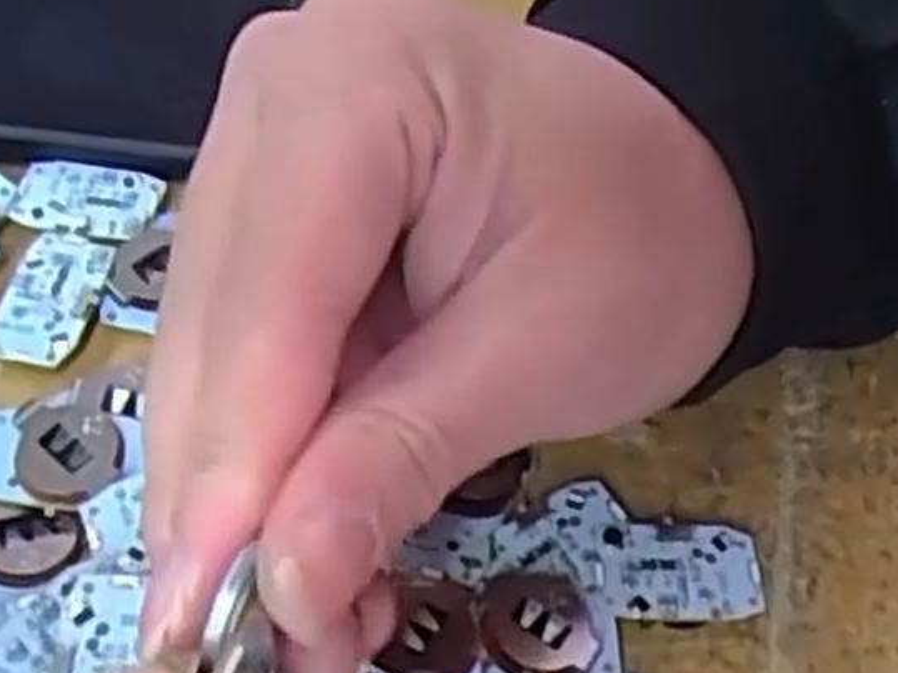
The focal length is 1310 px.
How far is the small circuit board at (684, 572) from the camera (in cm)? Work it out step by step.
Opposite edges: (583, 575), (762, 575)
True span ≈ 3.2 cm
Span in the image = 762 - 583 = 179 px
Depth = focal length × true span / span in the image = 1310 × 3.2 / 179 = 23.4 cm
